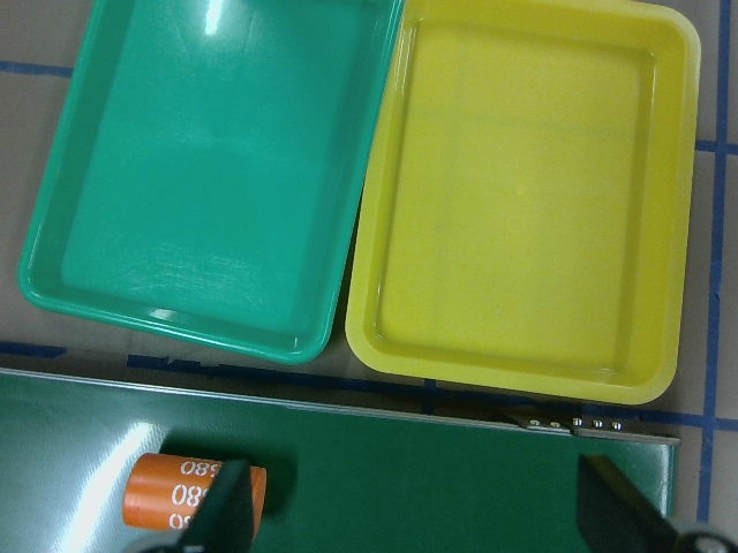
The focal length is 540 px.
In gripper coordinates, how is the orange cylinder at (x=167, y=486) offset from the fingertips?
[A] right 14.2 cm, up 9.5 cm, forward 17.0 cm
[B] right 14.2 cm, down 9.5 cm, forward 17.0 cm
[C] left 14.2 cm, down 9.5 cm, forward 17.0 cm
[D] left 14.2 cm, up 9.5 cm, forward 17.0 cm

C

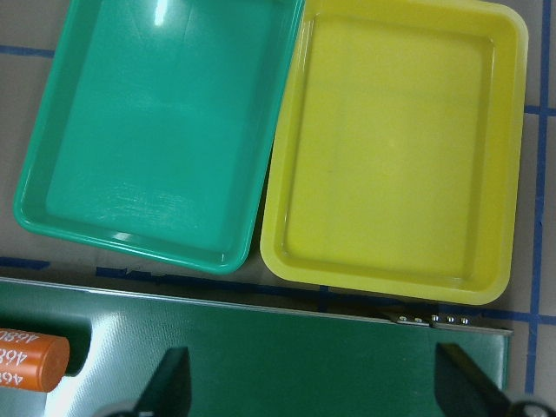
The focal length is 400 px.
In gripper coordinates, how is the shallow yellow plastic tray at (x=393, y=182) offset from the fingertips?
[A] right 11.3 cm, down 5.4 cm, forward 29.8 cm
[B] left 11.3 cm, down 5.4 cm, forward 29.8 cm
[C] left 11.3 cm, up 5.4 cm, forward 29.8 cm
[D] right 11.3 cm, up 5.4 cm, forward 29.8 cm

D

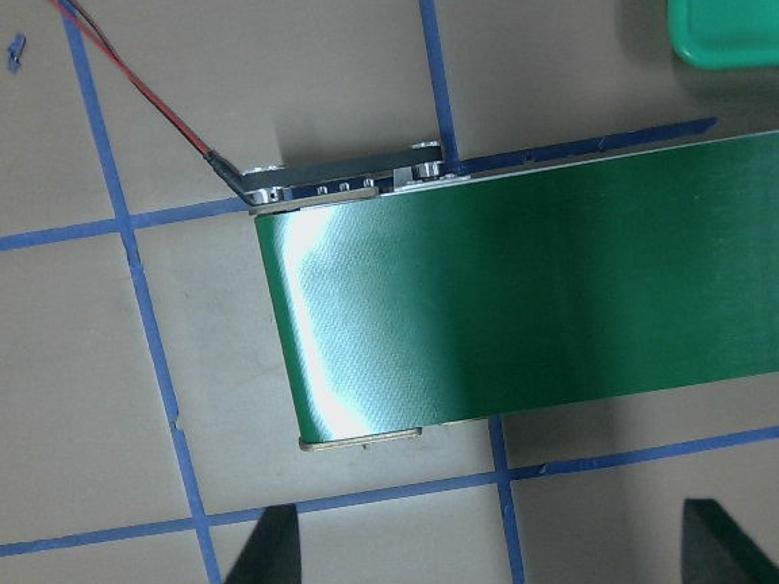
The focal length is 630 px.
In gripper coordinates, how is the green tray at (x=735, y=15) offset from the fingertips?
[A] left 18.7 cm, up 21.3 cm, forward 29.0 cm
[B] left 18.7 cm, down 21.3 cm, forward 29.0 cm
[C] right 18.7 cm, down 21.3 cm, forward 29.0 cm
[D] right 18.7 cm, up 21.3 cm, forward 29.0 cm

D

